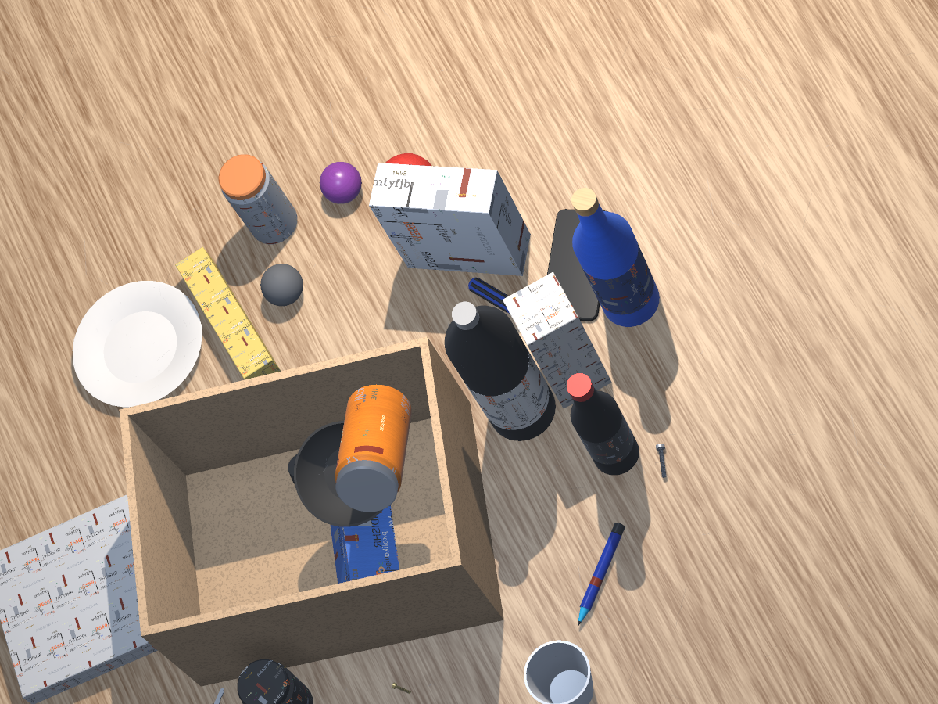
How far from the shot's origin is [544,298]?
333.1 centimetres

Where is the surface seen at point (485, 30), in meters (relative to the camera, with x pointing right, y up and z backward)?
(0.023, 0.440, -3.749)

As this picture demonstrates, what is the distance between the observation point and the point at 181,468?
356.9cm

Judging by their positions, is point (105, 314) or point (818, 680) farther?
point (105, 314)

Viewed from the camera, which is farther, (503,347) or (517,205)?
(517,205)

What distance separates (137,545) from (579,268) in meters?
0.69

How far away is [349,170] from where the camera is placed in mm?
3657

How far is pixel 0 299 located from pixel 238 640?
0.71 meters

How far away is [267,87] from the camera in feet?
12.46

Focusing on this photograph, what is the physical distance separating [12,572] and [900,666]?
3.779 feet

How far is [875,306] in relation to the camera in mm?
3453

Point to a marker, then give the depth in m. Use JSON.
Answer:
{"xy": [600, 570], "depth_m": 3.390}

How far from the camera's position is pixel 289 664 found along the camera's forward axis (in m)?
3.45

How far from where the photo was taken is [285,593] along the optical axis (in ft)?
11.46

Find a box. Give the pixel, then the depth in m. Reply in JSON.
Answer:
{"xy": [227, 315], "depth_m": 3.628}

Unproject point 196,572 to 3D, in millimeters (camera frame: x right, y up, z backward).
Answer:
(-352, -284, -3534)

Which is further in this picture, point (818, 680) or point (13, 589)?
point (13, 589)

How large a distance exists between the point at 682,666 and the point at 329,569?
1.567 feet

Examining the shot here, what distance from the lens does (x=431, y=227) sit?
349.2 centimetres
